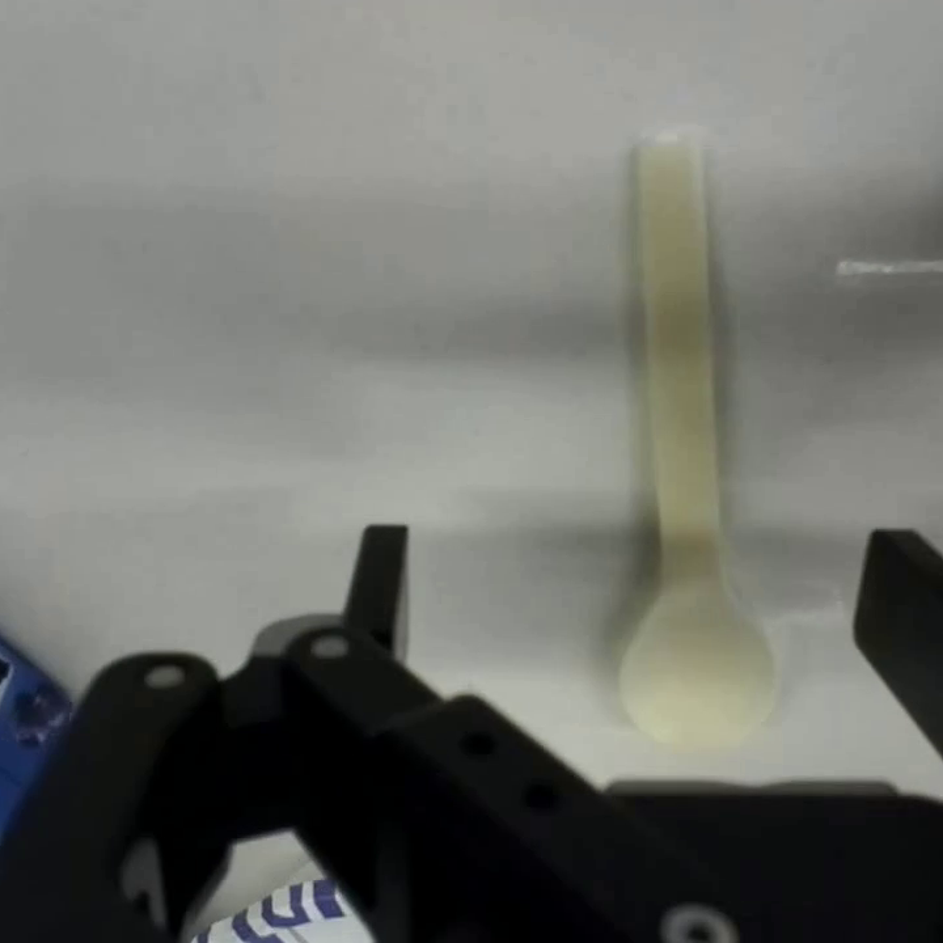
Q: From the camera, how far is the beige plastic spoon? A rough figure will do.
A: Its depth is about 23 centimetres.
